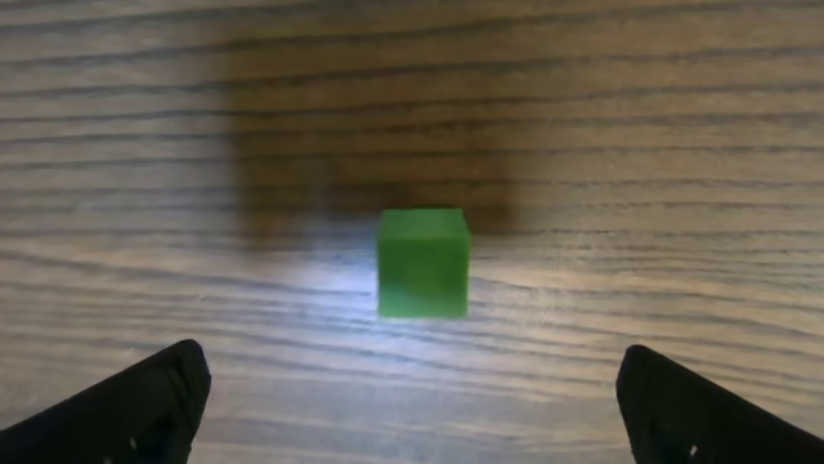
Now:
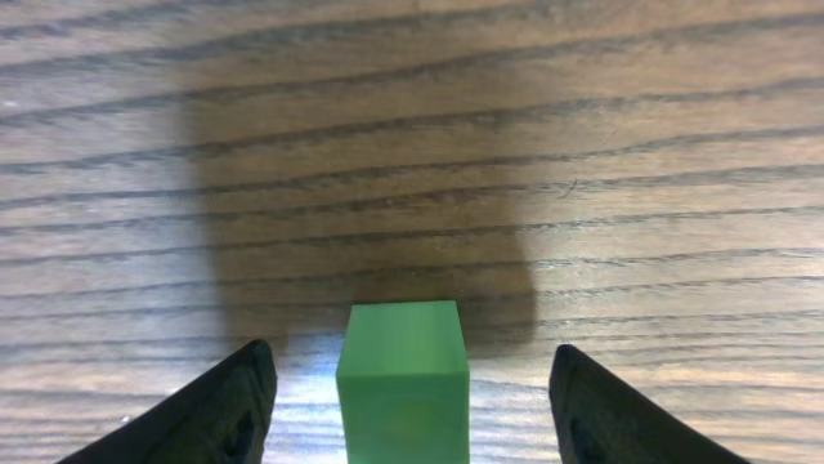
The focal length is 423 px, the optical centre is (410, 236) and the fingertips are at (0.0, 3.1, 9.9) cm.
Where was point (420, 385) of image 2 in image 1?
[433, 248]
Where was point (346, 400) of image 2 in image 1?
[381, 257]
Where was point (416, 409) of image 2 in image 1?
[429, 267]
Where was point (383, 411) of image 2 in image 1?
[406, 268]
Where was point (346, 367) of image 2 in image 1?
[385, 234]
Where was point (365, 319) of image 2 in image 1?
[394, 215]
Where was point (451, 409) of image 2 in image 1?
[454, 267]
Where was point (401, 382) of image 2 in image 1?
[419, 244]
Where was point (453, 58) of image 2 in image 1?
[464, 22]
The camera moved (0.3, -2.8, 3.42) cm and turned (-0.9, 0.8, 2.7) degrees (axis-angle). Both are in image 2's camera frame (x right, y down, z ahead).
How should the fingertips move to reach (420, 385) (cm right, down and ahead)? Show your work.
Same point in image 1: (433, 248)
Lens distortion: small
With the camera's turn undone = (433, 248) rotated by (0.9, -0.8, -2.7) degrees = (427, 240)
Shift in y = 240 - 385 = -145 px
Pixels from centre = 240 - 236 = 4 px
Depth = (focal length * move down - pixels from centre * move ahead) / shift = (423 * (-2.8) - 4 * 3.42) / (-145) = (-1184.4 - 13.68) / (-145) = -1198.08 / (-145) = 8.3 cm
Right of the camera = (x - centre x) * depth / focal length = (420 - 410) * 8.3 / 423 = 0.2 cm
Down from the camera = (y - centre y) * depth / focal length = (385 - 236) * 8.3 / 423 = 2.9 cm
From the fingertips = (right, down, depth) - fingertips = (0.2, 2.9, 8.3) - (0.0, 3.1, 9.9) = (0.2, -0.2, -1.6) cm
Between the fingers? yes
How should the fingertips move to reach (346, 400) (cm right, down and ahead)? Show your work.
Same point in image 1: (381, 257)
Lens distortion: small
With the camera's turn undone = (381, 257) rotated by (0.9, -0.8, -2.7) degrees = (376, 252)
Shift in y = 252 - 400 = -148 px
Pixels from centre = 252 - 236 = 16 px
Depth = (focal length * move down - pixels from centre * move ahead) / shift = (423 * (-2.8) - 16 * 3.42) / (-148) = (-1184.4 - 54.72) / (-148) = -1239.12 / (-148) = 8.4 cm
Right of the camera = (x - centre x) * depth / focal length = (346 - 410) * 8.4 / 423 = -1.3 cm
Down from the camera = (y - centre y) * depth / focal length = (400 - 236) * 8.4 / 423 = 3.3 cm
From the fingertips = (right, down, depth) - fingertips = (-1.3, 3.3, 8.4) - (0.0, 3.1, 9.9) = (-1.3, 0.2, -1.5) cm
Between the fingers? yes
